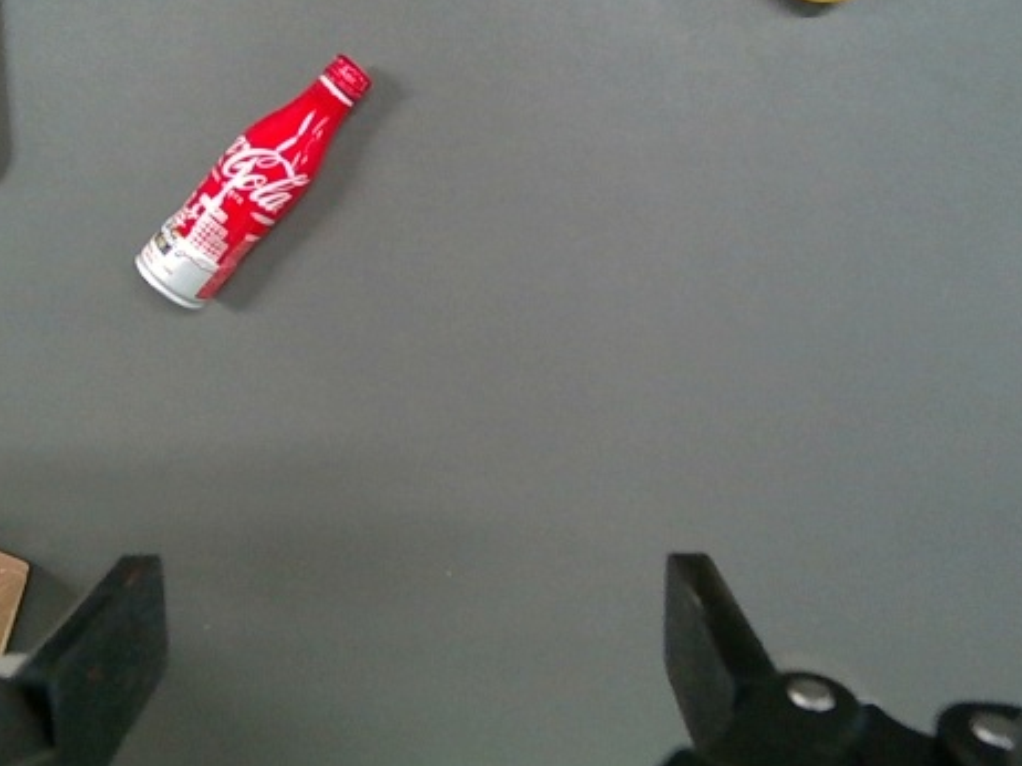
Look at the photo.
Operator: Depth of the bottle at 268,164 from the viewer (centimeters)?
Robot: 52.2 cm
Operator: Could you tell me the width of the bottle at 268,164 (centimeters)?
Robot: 5.3 cm
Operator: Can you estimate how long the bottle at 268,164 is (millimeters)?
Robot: 187 mm
